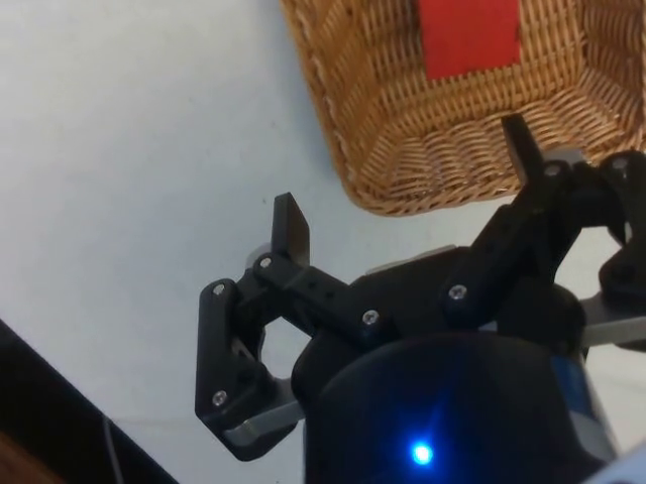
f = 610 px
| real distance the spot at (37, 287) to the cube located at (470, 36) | 43.3 cm |
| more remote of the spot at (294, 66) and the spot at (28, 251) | The spot at (28, 251) |
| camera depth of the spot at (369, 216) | 48.9 cm |
